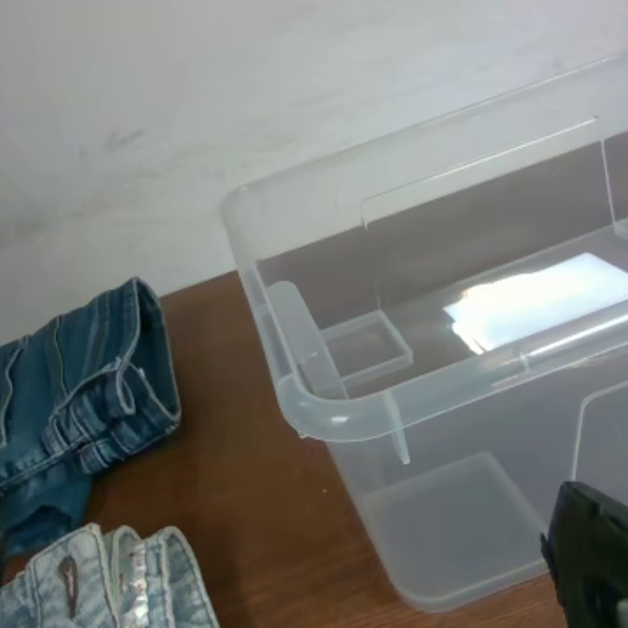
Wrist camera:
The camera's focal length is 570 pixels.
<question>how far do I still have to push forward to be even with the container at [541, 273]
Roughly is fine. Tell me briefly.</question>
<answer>Roughly 14 inches.</answer>
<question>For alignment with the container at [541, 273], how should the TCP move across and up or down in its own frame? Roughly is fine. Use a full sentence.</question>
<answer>Move the gripper 8 inches to the right and 4 inches down.</answer>
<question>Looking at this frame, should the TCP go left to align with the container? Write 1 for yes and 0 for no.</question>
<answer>0</answer>
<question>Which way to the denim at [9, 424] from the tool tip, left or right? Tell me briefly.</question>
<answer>I'm going with left.</answer>
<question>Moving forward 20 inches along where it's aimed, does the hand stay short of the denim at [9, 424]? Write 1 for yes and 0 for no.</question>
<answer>0</answer>
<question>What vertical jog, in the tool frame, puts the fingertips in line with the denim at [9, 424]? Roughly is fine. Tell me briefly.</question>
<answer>Move 7 inches down.</answer>
